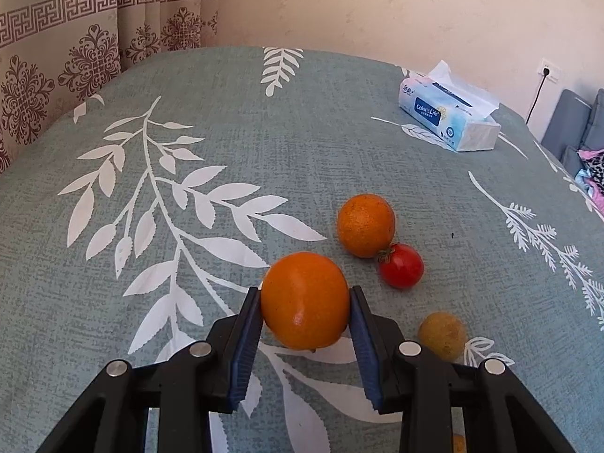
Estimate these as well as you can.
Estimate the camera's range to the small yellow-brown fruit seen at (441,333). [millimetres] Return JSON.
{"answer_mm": 124}

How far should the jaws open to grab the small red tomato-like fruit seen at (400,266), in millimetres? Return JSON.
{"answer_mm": 25}

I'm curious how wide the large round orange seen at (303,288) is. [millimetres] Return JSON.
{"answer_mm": 35}

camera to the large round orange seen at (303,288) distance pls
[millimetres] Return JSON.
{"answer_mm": 104}

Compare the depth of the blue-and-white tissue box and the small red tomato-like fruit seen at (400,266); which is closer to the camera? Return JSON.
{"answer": "small red tomato-like fruit"}

